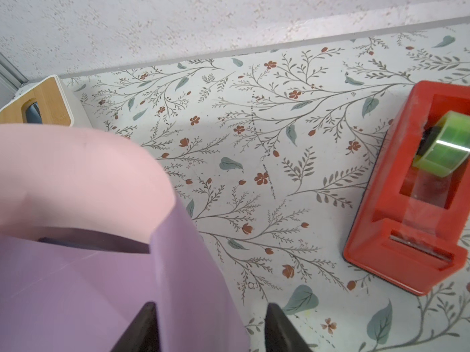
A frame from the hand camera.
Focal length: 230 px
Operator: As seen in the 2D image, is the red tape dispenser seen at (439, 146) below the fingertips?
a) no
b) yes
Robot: a
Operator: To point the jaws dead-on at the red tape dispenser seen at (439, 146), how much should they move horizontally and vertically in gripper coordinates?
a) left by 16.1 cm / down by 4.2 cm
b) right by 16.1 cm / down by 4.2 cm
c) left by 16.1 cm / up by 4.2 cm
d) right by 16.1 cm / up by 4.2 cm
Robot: d
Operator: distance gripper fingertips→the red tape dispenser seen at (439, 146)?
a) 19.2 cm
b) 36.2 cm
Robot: a
